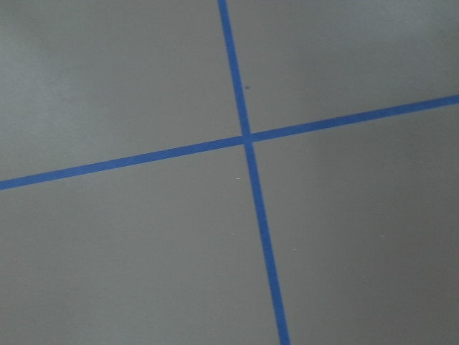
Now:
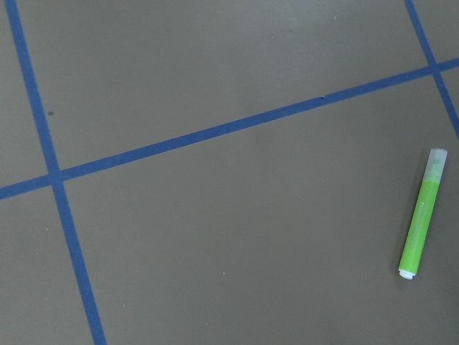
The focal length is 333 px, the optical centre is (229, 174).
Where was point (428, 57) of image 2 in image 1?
out of view
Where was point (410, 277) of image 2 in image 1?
out of view
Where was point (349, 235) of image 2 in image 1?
out of view
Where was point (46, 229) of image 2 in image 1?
[237, 179]
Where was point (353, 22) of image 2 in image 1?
out of view
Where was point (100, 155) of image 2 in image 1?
[283, 124]
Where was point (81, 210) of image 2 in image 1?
[265, 167]
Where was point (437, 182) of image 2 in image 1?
out of view
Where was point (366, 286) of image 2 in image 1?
out of view
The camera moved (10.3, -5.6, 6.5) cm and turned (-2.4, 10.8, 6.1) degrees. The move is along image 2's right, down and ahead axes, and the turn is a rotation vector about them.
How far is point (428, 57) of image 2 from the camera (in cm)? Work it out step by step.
Match in image 1: out of view, so can't triangulate
Estimated depth: about 36.7 cm
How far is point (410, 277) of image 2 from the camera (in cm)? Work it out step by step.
Match in image 1: out of view, so can't triangulate
Estimated depth: about 32.1 cm
